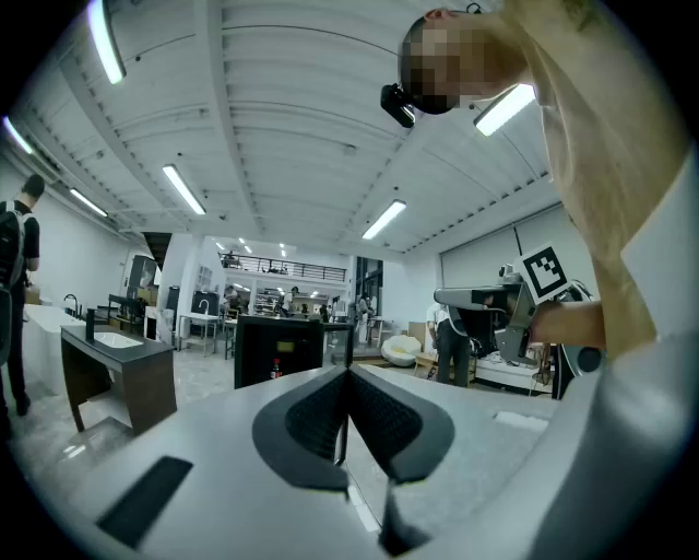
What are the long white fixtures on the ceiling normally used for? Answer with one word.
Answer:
Lighting
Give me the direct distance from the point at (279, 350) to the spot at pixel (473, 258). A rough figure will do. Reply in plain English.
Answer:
My estimate is 3.2 metres.
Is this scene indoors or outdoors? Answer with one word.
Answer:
Indoors
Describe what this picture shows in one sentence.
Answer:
A fisheye view past dark gripper fingers shows a large white room with several people, tables and ceiling lights, and a person with a blurred face and a head-mounted device leaning in from the right.
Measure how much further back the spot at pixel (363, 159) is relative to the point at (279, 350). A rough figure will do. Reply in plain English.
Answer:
Estimated 0.9 metres.
